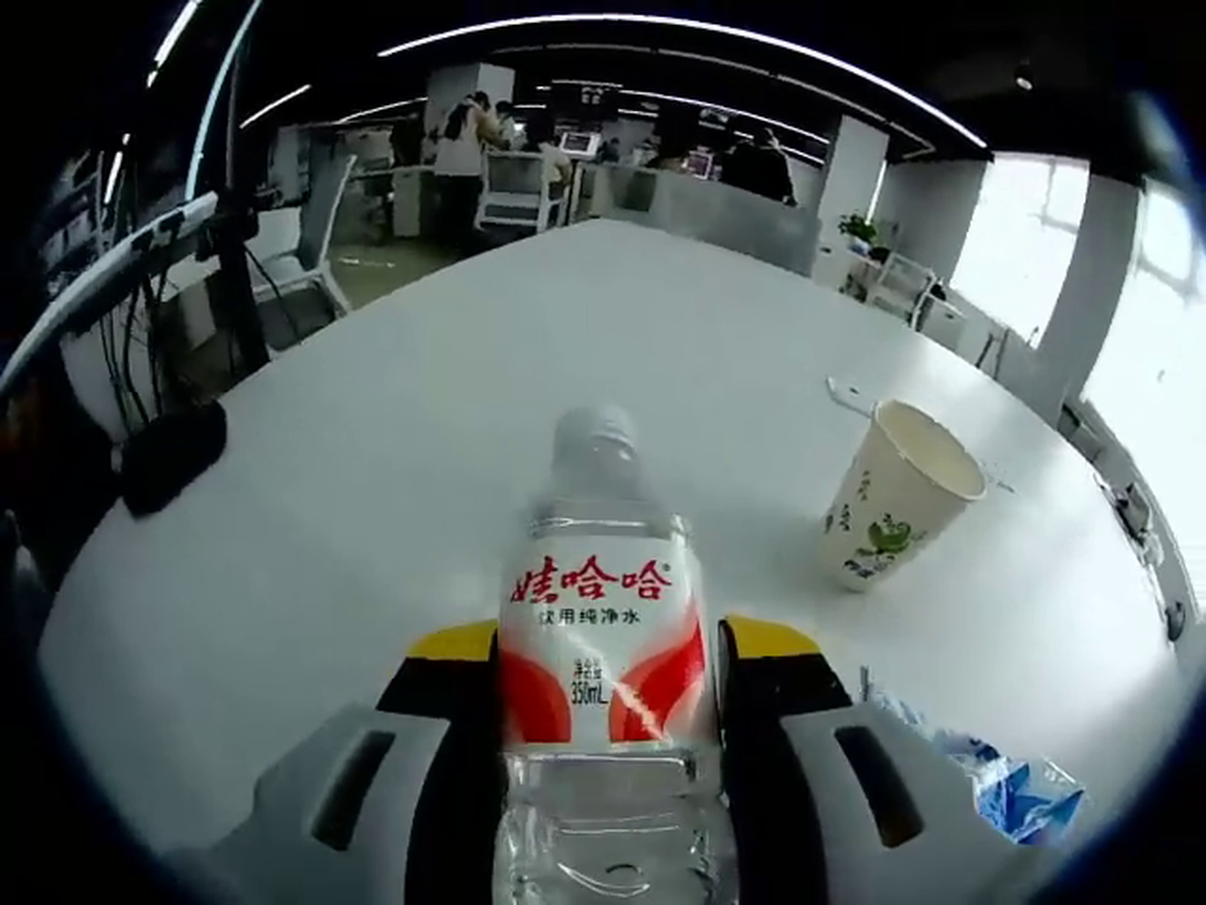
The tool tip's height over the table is 2.9 cm.
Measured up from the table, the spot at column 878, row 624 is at 0.0 cm.
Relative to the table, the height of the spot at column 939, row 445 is 7.5 cm.
